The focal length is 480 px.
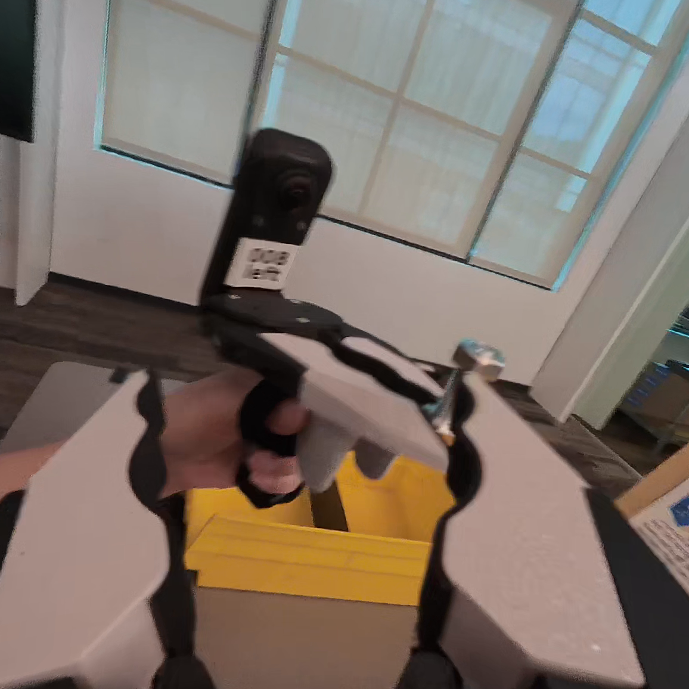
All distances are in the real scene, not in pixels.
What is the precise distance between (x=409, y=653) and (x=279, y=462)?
0.314 metres

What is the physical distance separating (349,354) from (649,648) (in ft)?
0.587

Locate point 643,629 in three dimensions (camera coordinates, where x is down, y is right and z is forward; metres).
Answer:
(0.039, 0.040, 0.063)

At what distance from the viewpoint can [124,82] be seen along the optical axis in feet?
8.213

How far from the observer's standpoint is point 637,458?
10.658ft

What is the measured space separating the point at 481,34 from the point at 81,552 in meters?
3.300

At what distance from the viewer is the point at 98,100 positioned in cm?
244.1

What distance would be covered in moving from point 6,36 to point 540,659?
1479 millimetres

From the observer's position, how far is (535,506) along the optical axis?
0.083 meters

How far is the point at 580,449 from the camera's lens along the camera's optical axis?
3.066 meters

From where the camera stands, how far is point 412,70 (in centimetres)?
282.2

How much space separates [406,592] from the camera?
1.533 feet

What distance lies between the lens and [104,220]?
2.630 m

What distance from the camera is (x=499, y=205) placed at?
10.599 feet

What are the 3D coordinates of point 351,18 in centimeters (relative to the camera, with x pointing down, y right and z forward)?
(-160.0, 2.0, 266.6)

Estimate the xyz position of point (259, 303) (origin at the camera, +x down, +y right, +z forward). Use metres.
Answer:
(-0.019, -0.046, 0.258)
